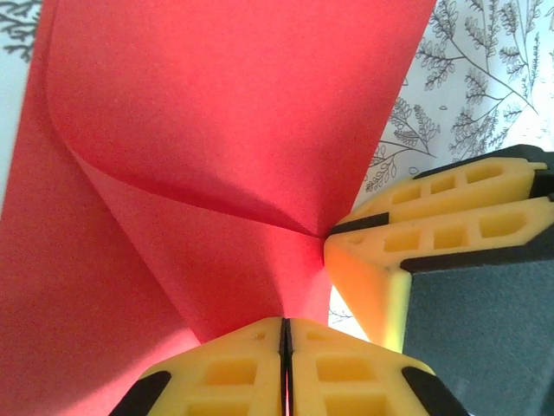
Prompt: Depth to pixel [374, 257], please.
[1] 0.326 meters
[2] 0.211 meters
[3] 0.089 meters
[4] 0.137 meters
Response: [3]

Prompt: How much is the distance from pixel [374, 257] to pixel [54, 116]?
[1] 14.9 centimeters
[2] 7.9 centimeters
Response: [2]

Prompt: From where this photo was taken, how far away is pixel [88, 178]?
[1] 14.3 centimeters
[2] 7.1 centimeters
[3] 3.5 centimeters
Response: [2]

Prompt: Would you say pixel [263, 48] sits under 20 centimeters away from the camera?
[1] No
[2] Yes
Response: [2]

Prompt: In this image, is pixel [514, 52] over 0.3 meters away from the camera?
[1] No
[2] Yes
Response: [1]

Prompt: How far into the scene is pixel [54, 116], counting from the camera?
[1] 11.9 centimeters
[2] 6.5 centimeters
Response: [2]

